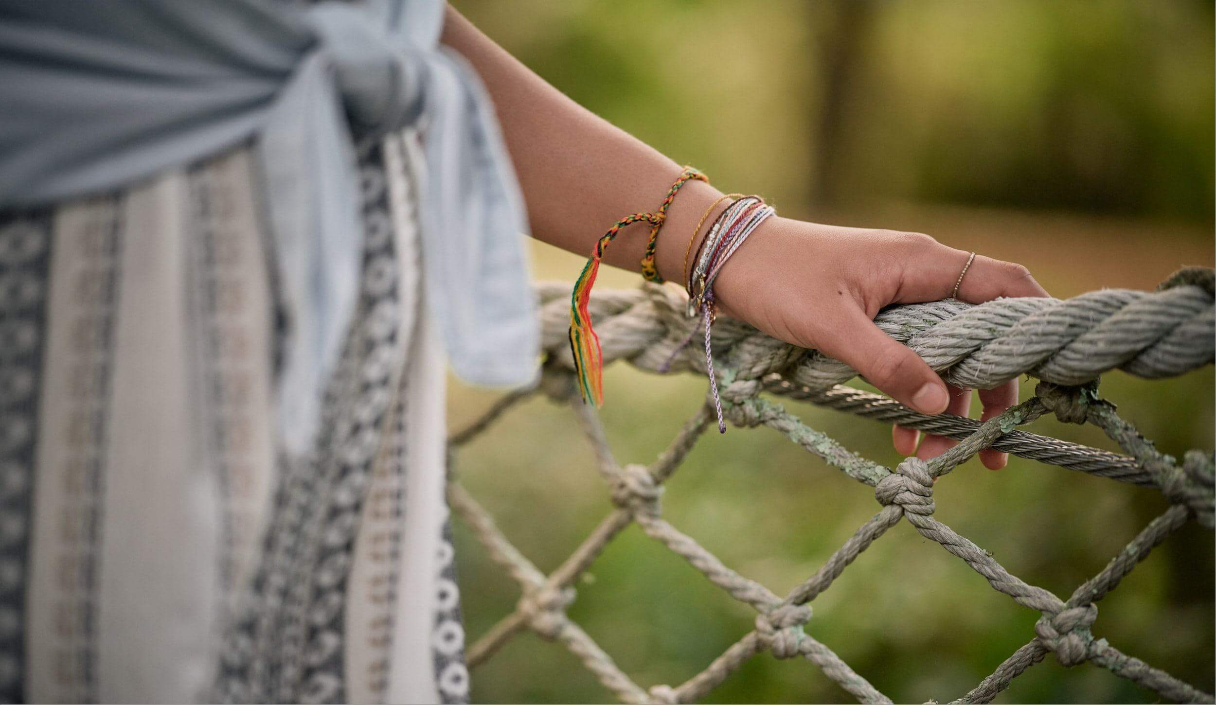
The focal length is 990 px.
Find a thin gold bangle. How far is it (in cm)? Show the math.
Location: (698, 229)
Opposite edges: (684, 280), (727, 193)
Size in pixels = √((727 − 684)² + (280 − 193)²) = 97 px
Actual size ≈ 5.0 cm
Distance from the camera = focal length × actual size ÷ size in pixels = 990 × 5.0 ÷ 97 = 51.0 cm
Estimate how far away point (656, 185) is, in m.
0.520
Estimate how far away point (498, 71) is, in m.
0.486
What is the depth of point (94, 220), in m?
0.349
